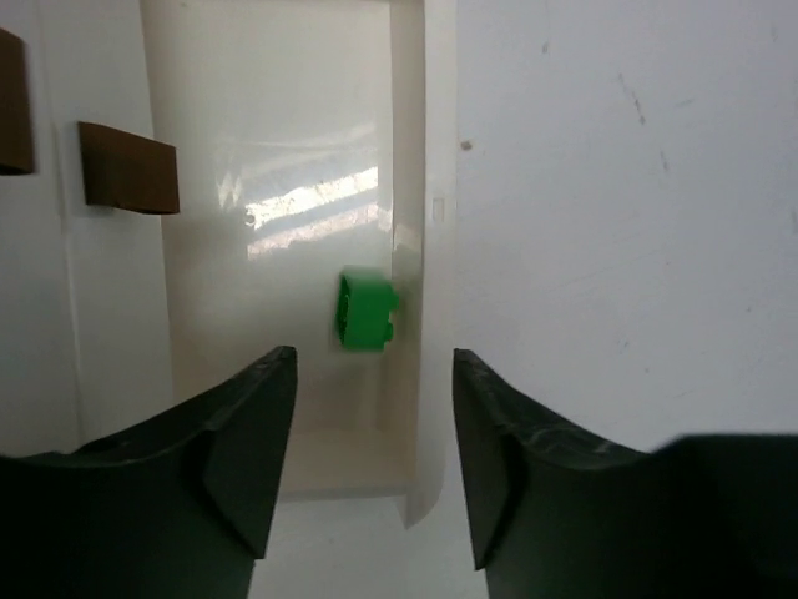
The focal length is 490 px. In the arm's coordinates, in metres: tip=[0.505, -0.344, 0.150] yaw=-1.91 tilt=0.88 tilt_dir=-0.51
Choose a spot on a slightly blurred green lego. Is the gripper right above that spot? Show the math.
Slightly blurred green lego: pixel (364, 311)
Spot straight below the gripper: (341, 333)
Error right in the picture ≈ 0.011 m
Error up in the picture ≈ 0.011 m
Picture right, in the arm's axes = (cos(yaw), sin(yaw)) = (cos(-1.91), sin(-1.91)) = (-0.333, -0.943)
Picture up, in the arm's axes = (-sin(yaw), cos(yaw)) = (0.943, -0.333)
Move = error right · picture right + error up · picture up = 0.011 · (-0.333, -0.943) + 0.011 · (0.943, -0.333) = (0.007, -0.014) m
Target = tip + move = (0.505, -0.344) + (0.007, -0.014) = (0.512, -0.358) m
Length of the move = √(0.007² + (-0.014)²) = 0.016 m
Lined up (within 0.02 m)? 0.016 < 0.02, so yes
